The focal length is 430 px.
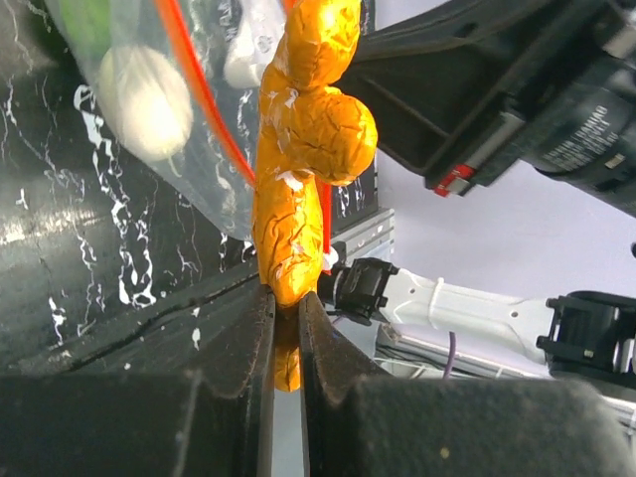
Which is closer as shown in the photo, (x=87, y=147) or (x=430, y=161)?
(x=430, y=161)

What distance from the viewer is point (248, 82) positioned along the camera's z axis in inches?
17.80

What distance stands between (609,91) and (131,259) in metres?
0.390

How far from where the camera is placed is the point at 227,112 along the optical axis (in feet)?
1.600

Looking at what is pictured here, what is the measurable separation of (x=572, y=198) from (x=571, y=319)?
0.320 meters

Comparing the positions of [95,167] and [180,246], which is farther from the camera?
[180,246]

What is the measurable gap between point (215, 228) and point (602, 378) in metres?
0.425

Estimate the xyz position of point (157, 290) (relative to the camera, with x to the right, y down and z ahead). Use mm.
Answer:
(-170, 55, 444)

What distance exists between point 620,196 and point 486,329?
31.3 centimetres

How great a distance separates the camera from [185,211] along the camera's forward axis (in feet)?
1.505

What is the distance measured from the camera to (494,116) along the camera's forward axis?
17.8 cm

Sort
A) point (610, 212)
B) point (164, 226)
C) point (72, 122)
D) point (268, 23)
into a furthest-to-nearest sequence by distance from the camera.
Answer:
point (610, 212), point (268, 23), point (164, 226), point (72, 122)

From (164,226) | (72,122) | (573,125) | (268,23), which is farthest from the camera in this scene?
(268,23)

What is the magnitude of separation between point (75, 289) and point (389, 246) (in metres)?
0.650

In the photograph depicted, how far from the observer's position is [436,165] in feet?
0.671

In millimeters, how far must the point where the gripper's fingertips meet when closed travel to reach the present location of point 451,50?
118

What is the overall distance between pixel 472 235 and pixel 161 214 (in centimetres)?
58.5

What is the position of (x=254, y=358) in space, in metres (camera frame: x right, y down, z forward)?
(-0.012, 0.023, 0.082)

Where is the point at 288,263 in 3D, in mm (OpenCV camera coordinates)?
(-9, 8, 130)

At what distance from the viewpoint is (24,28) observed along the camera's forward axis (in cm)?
30.7

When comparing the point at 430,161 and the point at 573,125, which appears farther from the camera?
the point at 430,161

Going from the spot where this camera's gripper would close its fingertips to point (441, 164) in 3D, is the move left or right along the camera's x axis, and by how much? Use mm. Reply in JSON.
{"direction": "right", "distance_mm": 68}

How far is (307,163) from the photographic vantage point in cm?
11.8

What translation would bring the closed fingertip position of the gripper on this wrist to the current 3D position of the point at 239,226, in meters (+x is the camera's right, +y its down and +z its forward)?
(-0.087, -0.035, 0.384)

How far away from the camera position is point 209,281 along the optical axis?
1.657ft

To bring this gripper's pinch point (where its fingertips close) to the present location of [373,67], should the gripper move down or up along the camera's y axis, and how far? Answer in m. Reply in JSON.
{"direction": "up", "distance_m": 0.094}

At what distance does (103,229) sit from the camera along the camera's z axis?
0.383m
